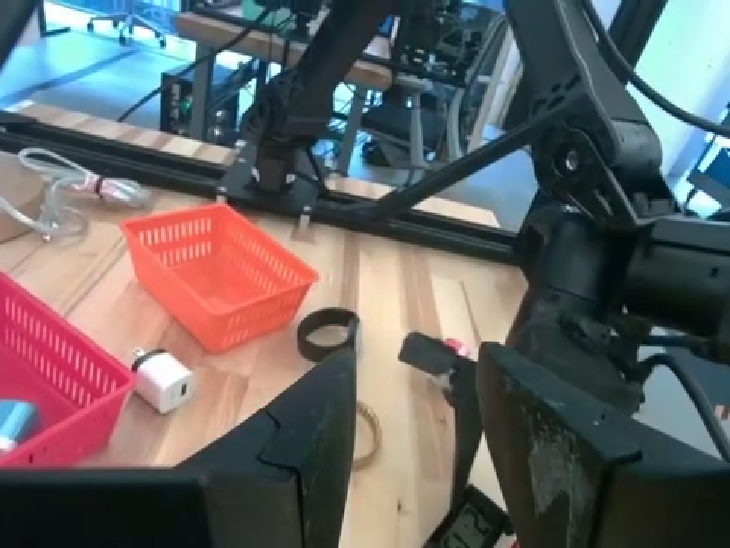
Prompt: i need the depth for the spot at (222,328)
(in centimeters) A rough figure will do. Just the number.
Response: 39

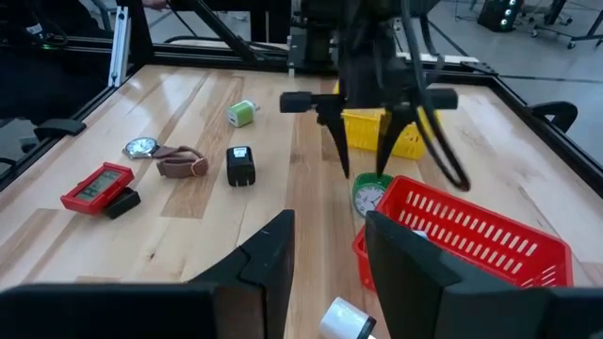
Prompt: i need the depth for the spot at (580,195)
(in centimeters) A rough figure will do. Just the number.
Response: 39

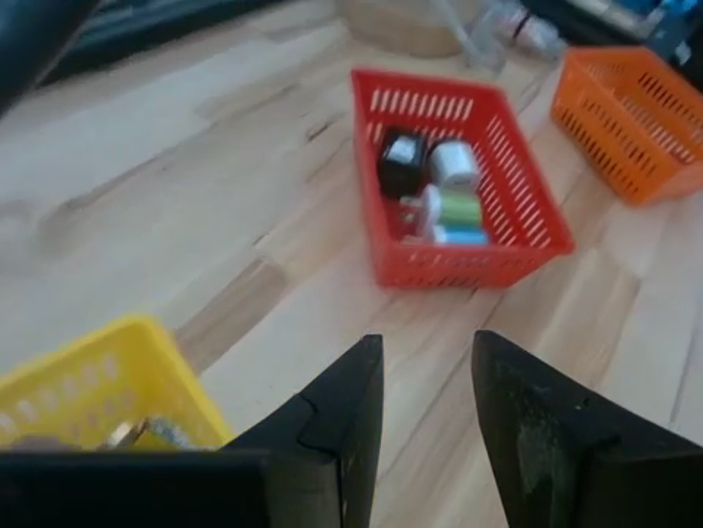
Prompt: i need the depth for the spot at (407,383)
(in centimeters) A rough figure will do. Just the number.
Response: 25

